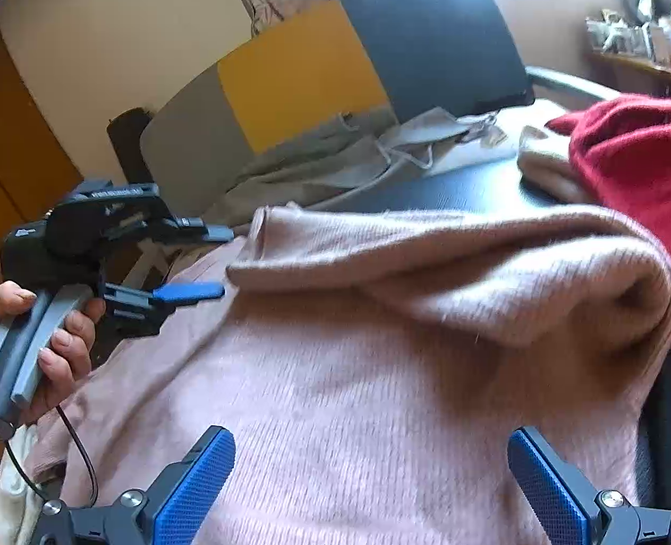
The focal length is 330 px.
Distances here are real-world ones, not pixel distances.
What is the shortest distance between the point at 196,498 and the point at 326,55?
2.834ft

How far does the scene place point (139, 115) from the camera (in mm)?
924

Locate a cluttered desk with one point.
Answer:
[665, 47]

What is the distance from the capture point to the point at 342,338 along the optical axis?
187mm

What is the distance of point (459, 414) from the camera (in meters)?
0.125

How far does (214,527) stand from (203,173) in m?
0.893

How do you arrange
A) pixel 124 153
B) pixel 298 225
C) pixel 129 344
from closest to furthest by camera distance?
pixel 298 225 < pixel 129 344 < pixel 124 153

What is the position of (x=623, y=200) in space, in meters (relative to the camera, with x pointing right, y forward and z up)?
(0.171, 0.143, 0.055)

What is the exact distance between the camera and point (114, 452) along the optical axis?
0.680 feet

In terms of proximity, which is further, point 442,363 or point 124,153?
point 124,153

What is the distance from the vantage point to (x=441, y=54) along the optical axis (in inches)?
25.92

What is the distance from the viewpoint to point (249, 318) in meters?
0.249

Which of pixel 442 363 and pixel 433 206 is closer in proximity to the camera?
pixel 442 363

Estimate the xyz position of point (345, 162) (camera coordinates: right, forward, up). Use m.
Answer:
(0.018, 0.671, 0.231)

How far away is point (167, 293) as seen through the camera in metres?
0.242

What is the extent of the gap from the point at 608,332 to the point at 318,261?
170mm

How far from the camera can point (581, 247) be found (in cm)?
10.9

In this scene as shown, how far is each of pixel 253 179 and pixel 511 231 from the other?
694 mm
